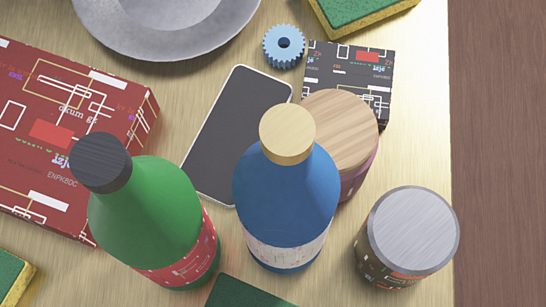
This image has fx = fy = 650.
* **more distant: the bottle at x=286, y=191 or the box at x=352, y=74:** the box
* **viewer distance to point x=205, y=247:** 52cm
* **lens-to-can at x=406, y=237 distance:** 52cm
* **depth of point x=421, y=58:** 69cm
